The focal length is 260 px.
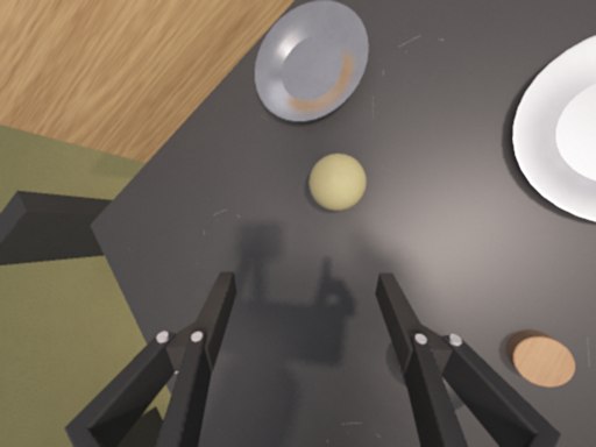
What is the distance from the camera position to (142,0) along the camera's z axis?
0.477m

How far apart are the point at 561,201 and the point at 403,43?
0.245 meters

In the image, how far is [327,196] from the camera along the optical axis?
28.6 centimetres

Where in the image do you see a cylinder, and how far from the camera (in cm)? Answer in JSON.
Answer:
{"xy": [540, 357], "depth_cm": 25.1}

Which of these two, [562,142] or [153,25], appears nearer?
[562,142]

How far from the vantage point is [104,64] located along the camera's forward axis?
1.726 ft

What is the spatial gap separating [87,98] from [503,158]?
75.7 cm

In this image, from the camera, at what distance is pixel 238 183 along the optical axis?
0.396m

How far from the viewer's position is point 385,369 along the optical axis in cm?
31.9

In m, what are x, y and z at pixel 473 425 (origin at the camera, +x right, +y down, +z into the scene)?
(0.193, 0.223, 0.287)

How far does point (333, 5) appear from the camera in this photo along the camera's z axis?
33.0 cm

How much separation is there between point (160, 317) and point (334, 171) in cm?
38.8

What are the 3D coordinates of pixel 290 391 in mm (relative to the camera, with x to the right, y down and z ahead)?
(-11, 234, 362)

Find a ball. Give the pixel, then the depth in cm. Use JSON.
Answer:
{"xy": [338, 182], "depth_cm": 27.7}

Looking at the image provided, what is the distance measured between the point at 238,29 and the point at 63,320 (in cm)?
227.7

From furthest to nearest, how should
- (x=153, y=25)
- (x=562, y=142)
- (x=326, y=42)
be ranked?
(x=153, y=25) → (x=326, y=42) → (x=562, y=142)

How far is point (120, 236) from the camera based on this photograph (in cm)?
48.2

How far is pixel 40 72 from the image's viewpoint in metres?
0.478

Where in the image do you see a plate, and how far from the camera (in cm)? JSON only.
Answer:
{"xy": [311, 61], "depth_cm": 35.5}

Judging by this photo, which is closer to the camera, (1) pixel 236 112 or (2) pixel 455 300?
(2) pixel 455 300
